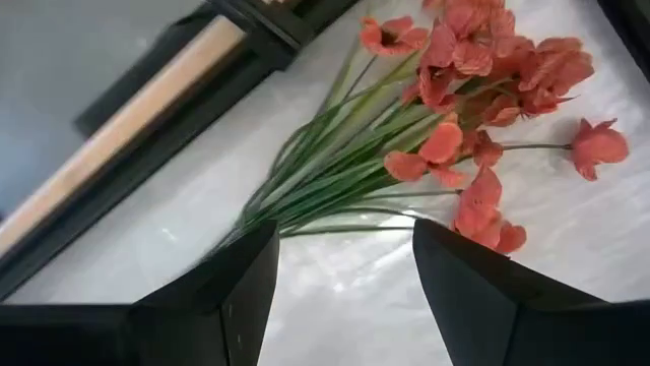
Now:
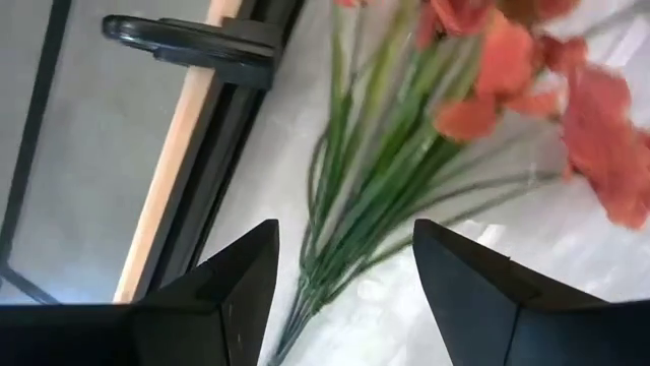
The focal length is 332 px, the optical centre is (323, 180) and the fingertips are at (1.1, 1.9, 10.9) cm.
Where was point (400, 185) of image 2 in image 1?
[344, 188]
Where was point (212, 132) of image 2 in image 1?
[220, 79]
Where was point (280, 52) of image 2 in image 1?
[303, 47]
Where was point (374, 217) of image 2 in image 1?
[314, 201]
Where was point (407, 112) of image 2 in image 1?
[372, 140]
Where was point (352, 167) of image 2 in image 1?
[315, 159]
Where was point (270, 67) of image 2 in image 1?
[291, 56]
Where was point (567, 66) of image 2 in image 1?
[482, 162]
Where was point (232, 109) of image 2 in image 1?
[245, 71]
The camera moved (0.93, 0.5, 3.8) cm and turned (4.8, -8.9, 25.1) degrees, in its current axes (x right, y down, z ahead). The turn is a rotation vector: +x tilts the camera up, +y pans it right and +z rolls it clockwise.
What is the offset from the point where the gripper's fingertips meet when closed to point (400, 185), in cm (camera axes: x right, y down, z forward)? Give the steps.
Match in image 1: (344, 188)
Lens distortion: small
Corrected for the turn = (344, 188) rotated by (-4.8, 8.9, -25.1) degrees = (403, 194)
Shift in y = 194 − 185 = 9 px, too small to triangulate
Estimated depth ≈ 14.6 cm
Right of the camera = (x − centre x) × depth ÷ focal length = (400 − 323) × 14.6 ÷ 332 = 3.4 cm
Down from the camera = (y − centre y) × depth ÷ focal length = (185 − 180) × 14.6 ÷ 332 = 0.2 cm
From the fingertips = (right, down, depth) − fingertips = (3.4, 0.2, 14.6) − (1.1, 1.9, 10.9) = (2.3, -1.7, 3.7) cm
Would the fingertips close on that exact spot? no
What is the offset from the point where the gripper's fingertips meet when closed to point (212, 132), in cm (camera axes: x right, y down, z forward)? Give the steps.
Match in image 1: (220, 79)
Lens distortion: small
Corrected for the turn = (220, 79) rotated by (-4.8, 8.9, -25.1) degrees = (249, 150)
Shift in x = 249 − 212 = 37 px
Pixels from centre = 249 − 323 = -74 px
Depth = (focal length × move right − pixels from centre × move ahead) ÷ shift = (332 × 0.93 − (-74) × 3.8) ÷ 37 = (308.76 − (-281.2)) ÷ 37 = 589.96 ÷ 37 = 15.9 cm
Right of the camera = (x − centre x) × depth ÷ focal length = (212 − 323) × 15.9 ÷ 332 = -5.3 cm
Down from the camera = (y − centre y) × depth ÷ focal length = (132 − 180) × 15.9 ÷ 332 = -2.3 cm
From the fingertips = (right, down, depth) − fingertips = (-5.3, -2.3, 15.9) − (1.1, 1.9, 10.9) = (-6.4, -4.2, 5.0) cm
Would the fingertips close on that exact spot? no
